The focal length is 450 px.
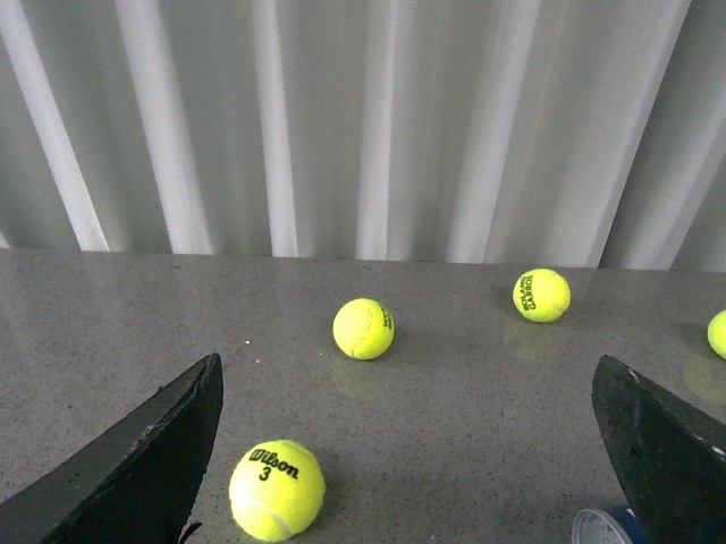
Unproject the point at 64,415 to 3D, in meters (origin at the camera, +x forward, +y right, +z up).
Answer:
(0.425, -0.283, -0.130)

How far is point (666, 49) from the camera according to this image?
0.544 meters

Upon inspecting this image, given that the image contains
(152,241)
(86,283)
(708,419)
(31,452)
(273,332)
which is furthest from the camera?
(152,241)

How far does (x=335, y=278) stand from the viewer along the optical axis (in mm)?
664

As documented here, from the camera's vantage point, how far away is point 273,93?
571 millimetres

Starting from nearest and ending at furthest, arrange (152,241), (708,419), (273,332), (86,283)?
(708,419)
(273,332)
(86,283)
(152,241)

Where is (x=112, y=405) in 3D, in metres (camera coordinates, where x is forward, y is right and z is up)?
(0.439, -0.244, -0.124)

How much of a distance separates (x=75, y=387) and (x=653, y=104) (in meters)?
0.786

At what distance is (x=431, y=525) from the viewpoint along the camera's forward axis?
1.159ft

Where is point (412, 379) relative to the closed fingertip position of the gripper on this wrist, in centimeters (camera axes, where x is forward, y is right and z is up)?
(39.2, 4.5, -8.8)

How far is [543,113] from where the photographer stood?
2.015 feet

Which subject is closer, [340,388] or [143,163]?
[340,388]

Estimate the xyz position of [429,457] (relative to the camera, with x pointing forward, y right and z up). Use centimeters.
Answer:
(40.8, 6.0, -16.2)

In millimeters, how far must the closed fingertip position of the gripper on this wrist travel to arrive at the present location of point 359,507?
309

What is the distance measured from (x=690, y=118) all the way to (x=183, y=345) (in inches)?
28.14

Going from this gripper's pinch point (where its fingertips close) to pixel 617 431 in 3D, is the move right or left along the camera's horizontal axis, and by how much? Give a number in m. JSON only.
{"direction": "right", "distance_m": 0.043}

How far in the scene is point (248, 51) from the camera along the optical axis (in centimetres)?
56.6

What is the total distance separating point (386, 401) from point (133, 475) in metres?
0.411

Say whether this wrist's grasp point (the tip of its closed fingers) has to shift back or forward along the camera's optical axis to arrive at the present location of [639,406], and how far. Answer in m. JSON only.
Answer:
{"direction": "back", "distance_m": 0.018}

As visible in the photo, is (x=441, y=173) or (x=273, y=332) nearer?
(x=273, y=332)

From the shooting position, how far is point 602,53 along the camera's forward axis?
0.570 metres

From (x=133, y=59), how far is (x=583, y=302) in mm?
680

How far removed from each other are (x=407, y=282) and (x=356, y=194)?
0.152 m

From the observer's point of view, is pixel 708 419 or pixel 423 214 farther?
pixel 423 214

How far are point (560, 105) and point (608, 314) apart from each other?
0.965ft

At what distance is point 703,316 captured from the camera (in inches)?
24.83

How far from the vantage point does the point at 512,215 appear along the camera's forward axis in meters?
0.694
